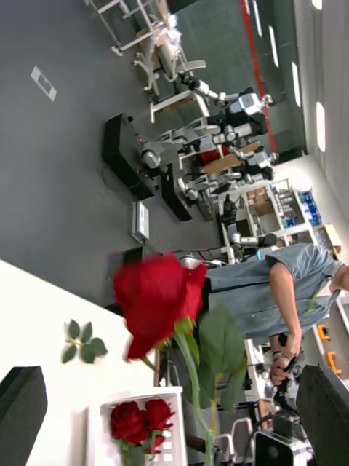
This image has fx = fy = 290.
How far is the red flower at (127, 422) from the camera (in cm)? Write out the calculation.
Real size ≈ 7.8 cm
Edge pixels: (110, 425), (144, 420)
Size in pixels = √((144 − 110)² + (425 − 420)²) = 34 px
Depth = focal length × real size ÷ size in pixels = 290 × 7.8 ÷ 34 = 66.5 cm
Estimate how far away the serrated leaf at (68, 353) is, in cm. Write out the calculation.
Real size ≈ 3.7 cm
Edge pixels: (62, 360), (75, 347)
Size in pixels = √((75 − 62)² + (360 − 347)²) = 18 px
Depth = focal length × real size ÷ size in pixels = 290 × 3.7 ÷ 18 = 59.6 cm
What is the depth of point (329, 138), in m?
5.250
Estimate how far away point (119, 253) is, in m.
2.408
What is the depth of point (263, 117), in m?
2.386
